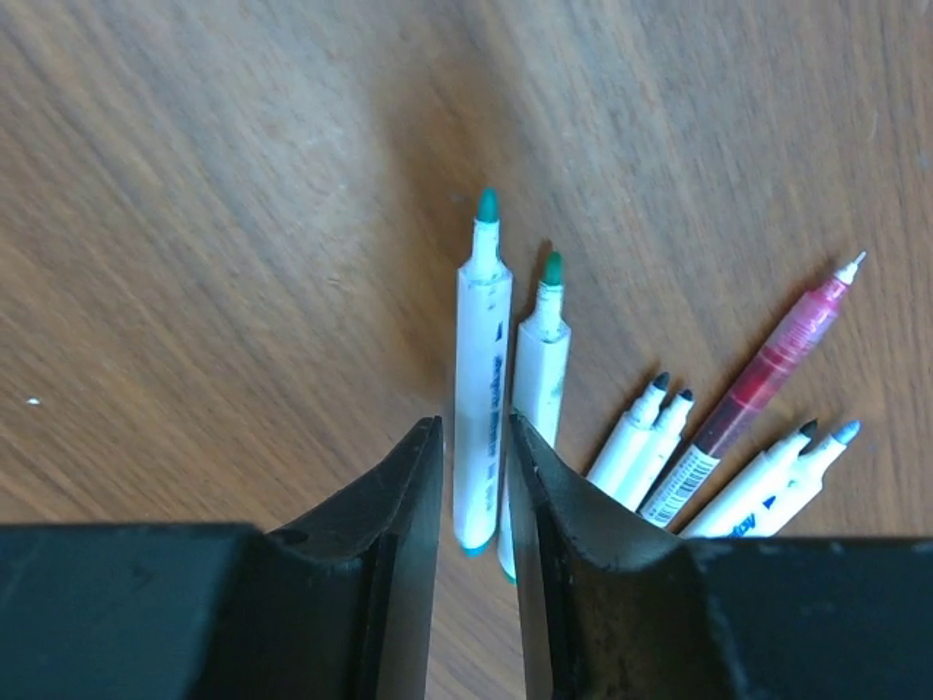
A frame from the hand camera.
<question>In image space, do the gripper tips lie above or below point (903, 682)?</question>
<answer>above</answer>
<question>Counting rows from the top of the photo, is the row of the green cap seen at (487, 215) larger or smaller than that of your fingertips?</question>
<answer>smaller</answer>
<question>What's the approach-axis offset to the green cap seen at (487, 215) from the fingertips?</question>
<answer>2.2 centimetres</answer>
